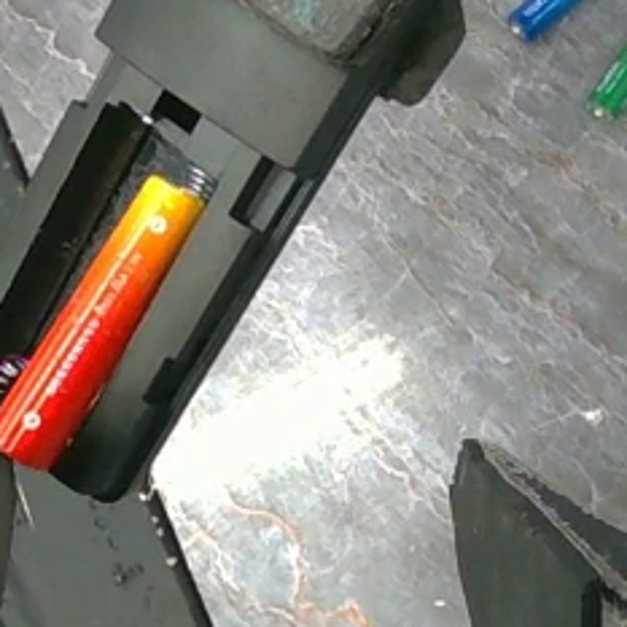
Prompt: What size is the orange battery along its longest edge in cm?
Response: about 4.3 centimeters

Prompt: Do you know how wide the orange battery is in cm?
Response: about 1.0 centimeters

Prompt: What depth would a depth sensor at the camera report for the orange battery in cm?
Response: about 14.1 centimeters

